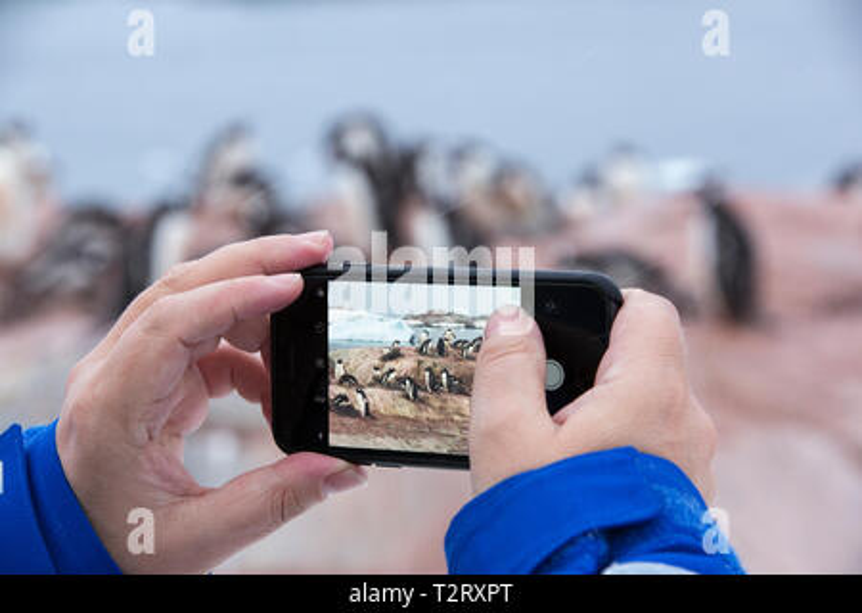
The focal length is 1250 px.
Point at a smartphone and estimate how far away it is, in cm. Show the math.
Location: (416, 353)
Edge pixels: (274, 391), (619, 307)
Size in the image = √((619 − 274)² + (391 − 307)²) = 355 px
True size ≈ 13.8 cm
Distance = focal length × true size ÷ size in the image = 1250 × 13.8 ÷ 355 = 48.6 cm
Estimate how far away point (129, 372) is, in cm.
44.1
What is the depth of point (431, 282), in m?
0.478
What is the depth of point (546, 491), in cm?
37.9
